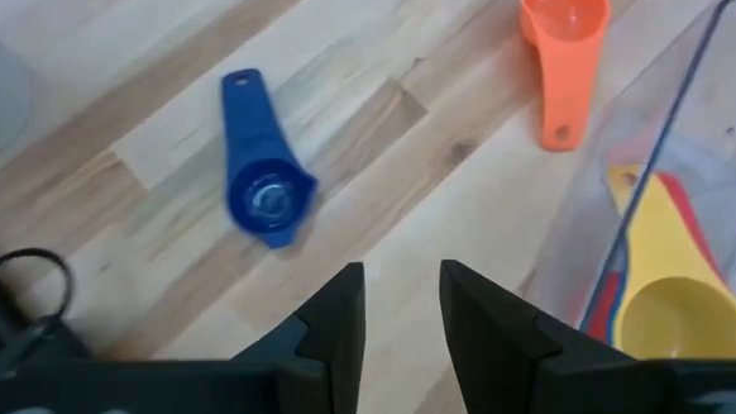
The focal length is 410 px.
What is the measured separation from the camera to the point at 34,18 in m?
0.296

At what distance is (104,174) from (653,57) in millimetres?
418

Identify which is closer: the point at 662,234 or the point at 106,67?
the point at 662,234

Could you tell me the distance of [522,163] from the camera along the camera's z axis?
0.972 ft

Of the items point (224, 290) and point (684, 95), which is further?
point (684, 95)

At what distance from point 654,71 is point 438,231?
0.217m

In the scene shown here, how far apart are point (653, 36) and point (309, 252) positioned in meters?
0.318

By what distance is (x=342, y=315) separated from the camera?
7.3 centimetres

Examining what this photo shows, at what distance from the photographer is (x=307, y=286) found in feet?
0.885

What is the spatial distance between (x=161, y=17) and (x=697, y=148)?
41.4 centimetres

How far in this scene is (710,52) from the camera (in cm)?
32.5

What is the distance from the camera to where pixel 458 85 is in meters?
0.306

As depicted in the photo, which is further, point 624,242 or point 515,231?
point 515,231

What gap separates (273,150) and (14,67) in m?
0.184

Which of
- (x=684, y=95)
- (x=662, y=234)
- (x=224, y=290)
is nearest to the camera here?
(x=662, y=234)

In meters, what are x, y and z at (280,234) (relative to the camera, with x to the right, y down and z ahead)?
(-0.054, 0.017, 0.252)

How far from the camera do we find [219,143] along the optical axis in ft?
0.938

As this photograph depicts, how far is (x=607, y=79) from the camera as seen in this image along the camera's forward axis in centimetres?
31.5

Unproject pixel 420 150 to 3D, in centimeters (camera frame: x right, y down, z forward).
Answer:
(3.7, -4.1, 29.4)

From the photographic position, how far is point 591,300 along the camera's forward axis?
279 mm

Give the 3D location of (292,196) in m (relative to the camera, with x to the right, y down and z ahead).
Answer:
(-0.050, -0.007, 0.271)

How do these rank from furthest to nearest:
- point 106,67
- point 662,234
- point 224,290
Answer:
point 106,67 > point 224,290 > point 662,234

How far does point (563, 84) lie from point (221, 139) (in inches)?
9.57
